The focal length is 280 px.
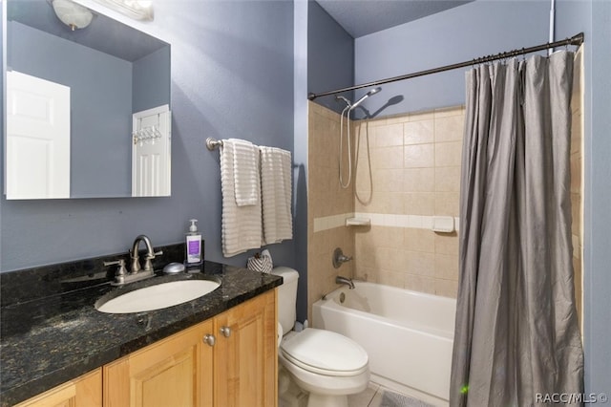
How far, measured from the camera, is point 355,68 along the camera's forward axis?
2.57 m

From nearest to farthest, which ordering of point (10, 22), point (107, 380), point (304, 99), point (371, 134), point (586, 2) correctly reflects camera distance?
point (107, 380), point (10, 22), point (586, 2), point (304, 99), point (371, 134)

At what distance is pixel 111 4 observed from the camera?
1.07 m

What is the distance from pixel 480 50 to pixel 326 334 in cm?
227

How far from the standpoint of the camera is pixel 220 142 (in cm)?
144

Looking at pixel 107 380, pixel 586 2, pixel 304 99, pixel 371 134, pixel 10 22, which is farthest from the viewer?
pixel 371 134

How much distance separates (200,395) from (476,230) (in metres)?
1.34

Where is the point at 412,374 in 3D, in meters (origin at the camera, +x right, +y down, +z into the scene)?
(0.64, 1.02, 1.68)

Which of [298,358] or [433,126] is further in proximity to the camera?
[433,126]

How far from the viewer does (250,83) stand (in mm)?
1690

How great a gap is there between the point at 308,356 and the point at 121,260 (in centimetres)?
96

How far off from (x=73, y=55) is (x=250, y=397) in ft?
4.49

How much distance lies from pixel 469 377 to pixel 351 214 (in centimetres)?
144

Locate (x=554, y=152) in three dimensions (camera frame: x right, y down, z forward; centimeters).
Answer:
(109, -22, 124)

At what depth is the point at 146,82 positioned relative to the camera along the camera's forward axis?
1184 millimetres

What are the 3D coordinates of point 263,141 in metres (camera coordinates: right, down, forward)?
(-0.26, -0.39, 1.77)

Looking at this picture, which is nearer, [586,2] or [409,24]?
[586,2]

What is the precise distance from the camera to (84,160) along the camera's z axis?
102 cm

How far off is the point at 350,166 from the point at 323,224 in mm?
615

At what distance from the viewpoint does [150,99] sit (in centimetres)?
120

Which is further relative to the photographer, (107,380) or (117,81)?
(117,81)

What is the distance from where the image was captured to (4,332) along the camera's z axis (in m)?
0.68

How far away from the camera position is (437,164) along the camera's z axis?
7.15 feet
